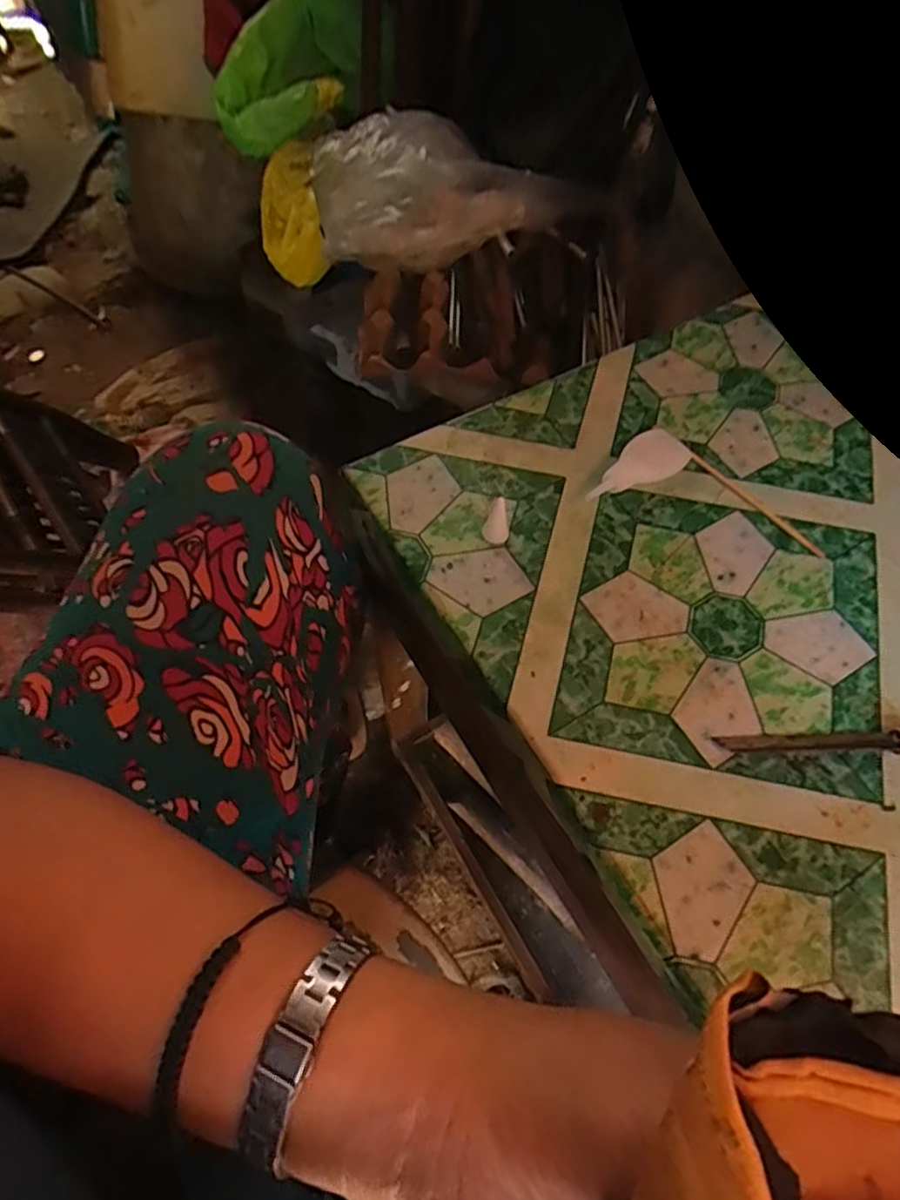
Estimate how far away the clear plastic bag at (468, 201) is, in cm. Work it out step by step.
Edges: (323, 249), (602, 194)
Actual span ≈ 26.5 cm
Apparent span = √((602 - 323)² + (249 - 194)²) = 284 px
Focal length ≈ 650 px
Depth = focal length · actual span / apparent span = 650 · 26.5 / 284 = 60.7 cm
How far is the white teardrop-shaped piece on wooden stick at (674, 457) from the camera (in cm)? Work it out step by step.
Edges: (589, 493), (825, 556)
Actual span ≈ 14.5 cm
Apparent span = √((825 - 589)² + (556 - 493)²) = 244 px
Depth = focal length · actual span / apparent span = 650 · 14.5 / 244 = 38.6 cm
